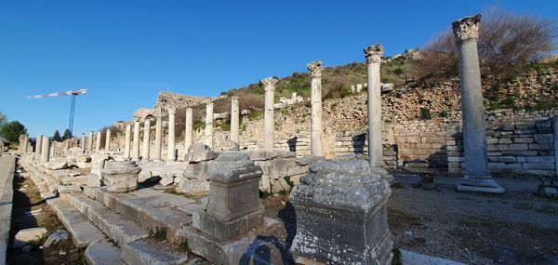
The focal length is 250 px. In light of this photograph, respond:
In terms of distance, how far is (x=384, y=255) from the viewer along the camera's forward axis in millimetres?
2012

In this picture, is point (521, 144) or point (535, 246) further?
point (521, 144)

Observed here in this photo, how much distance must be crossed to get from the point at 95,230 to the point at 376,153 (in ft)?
26.0

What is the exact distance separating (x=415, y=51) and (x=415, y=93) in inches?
797

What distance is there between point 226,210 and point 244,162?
0.67m

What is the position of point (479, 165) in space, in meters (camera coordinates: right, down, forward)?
(5.42, 0.91, 6.90)

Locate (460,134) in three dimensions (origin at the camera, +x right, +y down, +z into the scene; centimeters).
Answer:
(755, 8, 1058)

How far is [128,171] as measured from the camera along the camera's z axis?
241 inches

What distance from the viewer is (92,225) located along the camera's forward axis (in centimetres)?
492

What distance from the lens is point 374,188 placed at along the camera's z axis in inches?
80.7

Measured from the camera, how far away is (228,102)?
1217 inches

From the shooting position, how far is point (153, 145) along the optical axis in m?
28.1

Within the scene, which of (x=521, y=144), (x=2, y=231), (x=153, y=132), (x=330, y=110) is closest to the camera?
(x=2, y=231)

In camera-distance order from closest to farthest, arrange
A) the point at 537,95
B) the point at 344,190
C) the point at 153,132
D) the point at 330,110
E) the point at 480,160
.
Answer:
1. the point at 344,190
2. the point at 480,160
3. the point at 537,95
4. the point at 330,110
5. the point at 153,132

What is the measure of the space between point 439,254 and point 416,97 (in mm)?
15077

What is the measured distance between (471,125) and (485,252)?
539 centimetres

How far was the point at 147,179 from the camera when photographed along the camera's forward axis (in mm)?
7938

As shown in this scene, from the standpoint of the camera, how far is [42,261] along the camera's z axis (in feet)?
12.8

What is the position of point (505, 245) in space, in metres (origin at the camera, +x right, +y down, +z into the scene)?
(2.76, 1.37, 3.10)

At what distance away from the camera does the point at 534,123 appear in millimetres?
9430

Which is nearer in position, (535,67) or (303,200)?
(303,200)

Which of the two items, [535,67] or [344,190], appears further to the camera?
[535,67]

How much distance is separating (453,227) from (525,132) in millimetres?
8819
